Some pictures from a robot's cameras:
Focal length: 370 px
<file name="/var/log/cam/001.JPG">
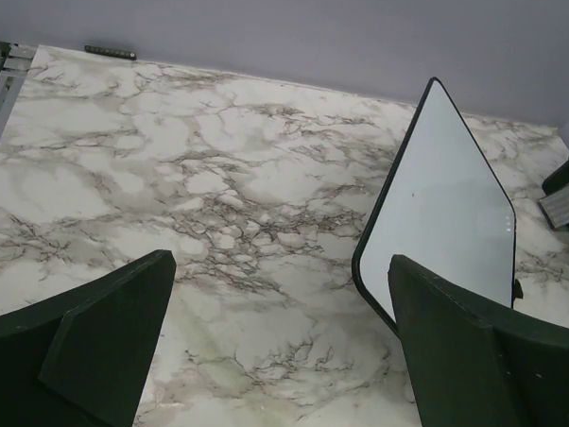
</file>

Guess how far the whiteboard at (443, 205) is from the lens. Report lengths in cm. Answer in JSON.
{"result_cm": 45.0}
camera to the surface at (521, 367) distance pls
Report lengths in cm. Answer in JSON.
{"result_cm": 6.0}
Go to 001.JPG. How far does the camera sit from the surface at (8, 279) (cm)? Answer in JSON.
{"result_cm": 39.9}
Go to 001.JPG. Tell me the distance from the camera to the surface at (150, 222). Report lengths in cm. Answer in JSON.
{"result_cm": 47.8}
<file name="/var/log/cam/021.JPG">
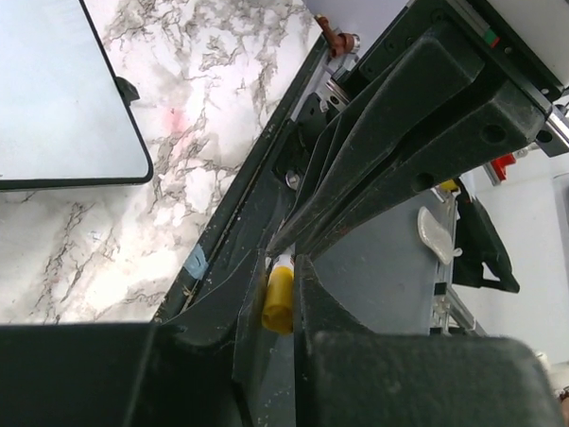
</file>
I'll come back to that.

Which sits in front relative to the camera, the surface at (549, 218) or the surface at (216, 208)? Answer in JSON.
{"result": "surface at (216, 208)"}
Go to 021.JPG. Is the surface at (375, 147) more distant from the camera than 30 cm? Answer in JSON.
{"result": false}
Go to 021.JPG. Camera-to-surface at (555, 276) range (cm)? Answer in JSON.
{"result_cm": 211.0}
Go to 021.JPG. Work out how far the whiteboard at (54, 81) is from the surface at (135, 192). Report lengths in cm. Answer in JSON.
{"result_cm": 13.0}
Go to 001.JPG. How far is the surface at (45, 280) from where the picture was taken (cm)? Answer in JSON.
{"result_cm": 40.7}
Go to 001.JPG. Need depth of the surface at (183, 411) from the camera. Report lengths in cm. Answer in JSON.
{"result_cm": 37.3}
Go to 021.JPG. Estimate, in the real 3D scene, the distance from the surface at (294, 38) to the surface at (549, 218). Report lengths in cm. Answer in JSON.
{"result_cm": 244.2}
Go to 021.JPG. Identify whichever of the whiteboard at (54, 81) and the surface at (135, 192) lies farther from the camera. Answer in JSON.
{"result": "surface at (135, 192)"}
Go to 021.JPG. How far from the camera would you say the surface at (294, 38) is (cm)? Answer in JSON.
{"result_cm": 64.2}
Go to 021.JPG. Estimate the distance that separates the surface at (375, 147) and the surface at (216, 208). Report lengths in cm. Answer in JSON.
{"result_cm": 31.7}
